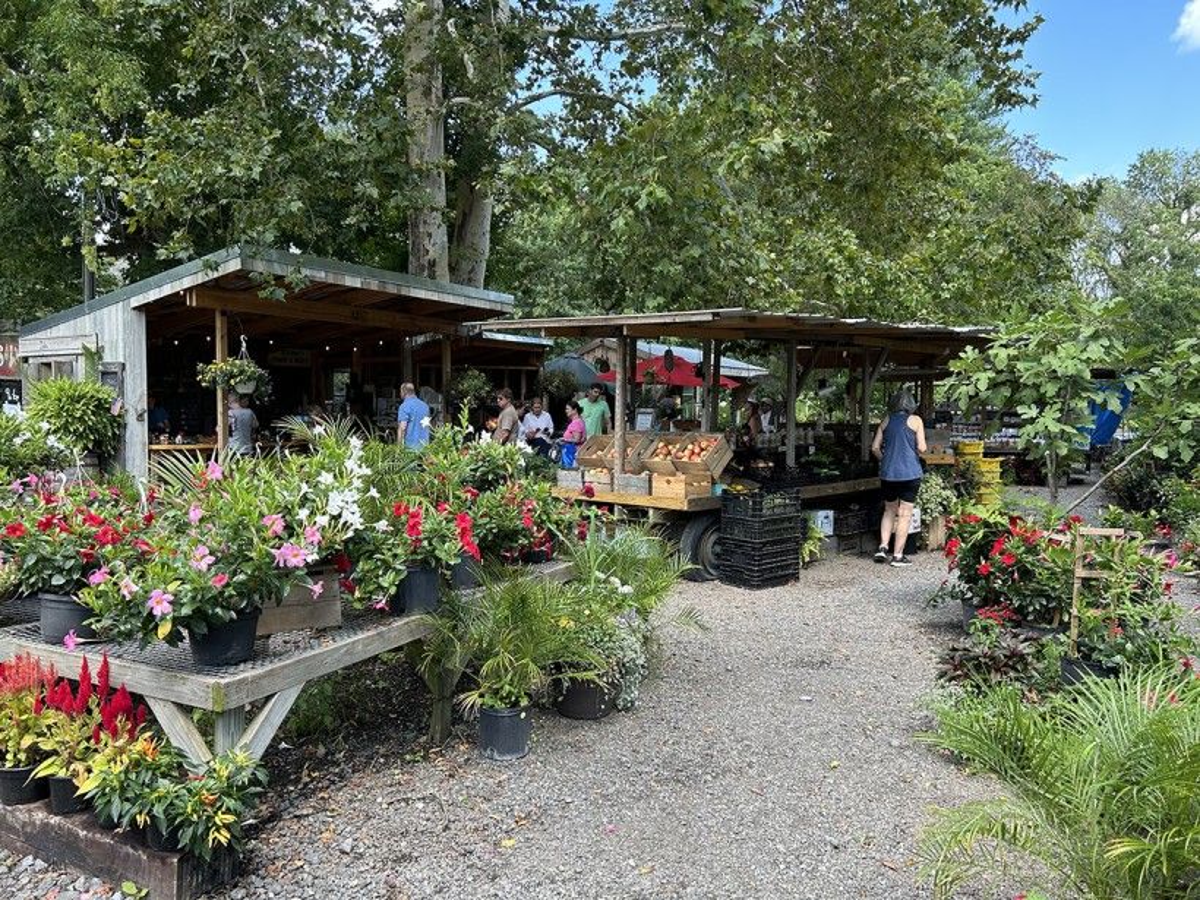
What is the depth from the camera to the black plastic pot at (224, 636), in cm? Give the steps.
Edge pixels: (189, 639), (260, 610)
Actual span across the view: about 27.5 cm
Span in pixels = sqrt((260 - 189)^2 + (639 - 610)^2) = 77 px
Focal length: about 870 px
Depth = focal length * actual span / span in pixels = 870 * 27.5 / 77 = 310.7 cm
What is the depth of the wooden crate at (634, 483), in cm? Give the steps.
Edge pixels: (612, 483), (650, 483)
Actual span across the view: about 35.1 cm
Span in pixels = 650 - 612 = 38 px
Depth = focal length * actual span / span in pixels = 870 * 35.1 / 38 = 803.6 cm
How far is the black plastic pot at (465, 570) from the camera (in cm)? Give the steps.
Edge pixels: (465, 554), (465, 590)
Actual span across the view: about 17.8 cm
Span in pixels = 590 - 554 = 36 px
Depth = focal length * actual span / span in pixels = 870 * 17.8 / 36 = 430.2 cm
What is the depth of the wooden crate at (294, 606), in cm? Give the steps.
Edge pixels: (259, 618), (342, 618)
Actual span across the view: about 34.4 cm
Span in pixels = 342 - 259 = 83 px
Depth = focal length * actual span / span in pixels = 870 * 34.4 / 83 = 360.6 cm
